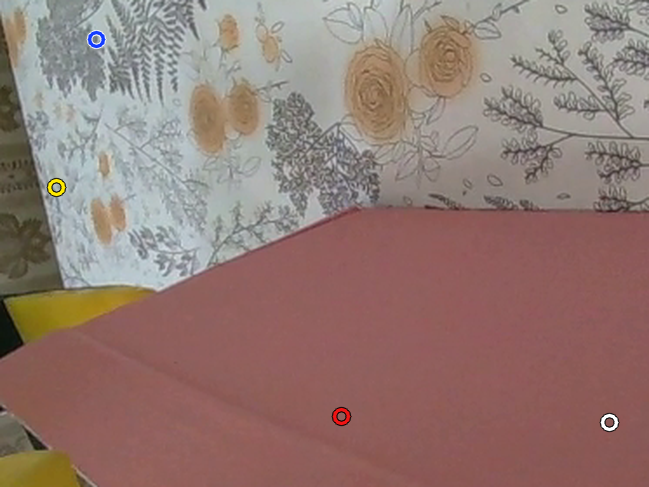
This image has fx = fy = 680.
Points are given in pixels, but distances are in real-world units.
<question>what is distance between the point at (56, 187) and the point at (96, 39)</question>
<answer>19.2 cm</answer>
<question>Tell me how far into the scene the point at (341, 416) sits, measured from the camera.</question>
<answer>13.1 cm</answer>
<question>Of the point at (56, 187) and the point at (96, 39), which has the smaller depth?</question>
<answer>The point at (96, 39)</answer>
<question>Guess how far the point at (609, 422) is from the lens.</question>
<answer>10.5 cm</answer>
